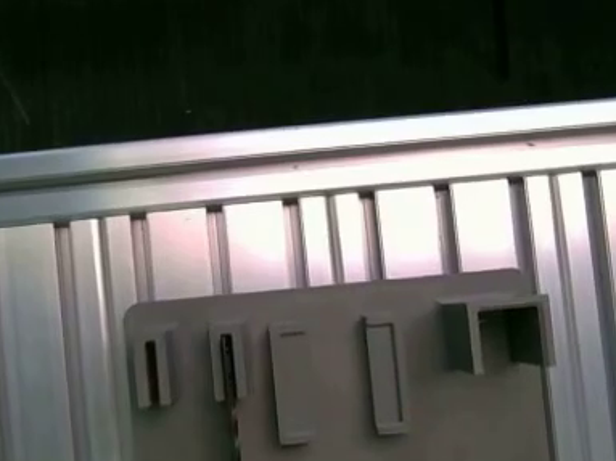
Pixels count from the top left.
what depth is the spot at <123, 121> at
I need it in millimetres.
About 1141mm.

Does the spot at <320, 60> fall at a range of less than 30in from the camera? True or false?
False

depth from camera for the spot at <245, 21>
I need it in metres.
Estimated at 1.186m.

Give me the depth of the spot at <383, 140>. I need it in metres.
It's about 0.342m away.

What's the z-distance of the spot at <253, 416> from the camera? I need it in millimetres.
311mm from the camera.

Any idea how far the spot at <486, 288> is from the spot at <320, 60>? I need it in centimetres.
Close to 92.2cm.

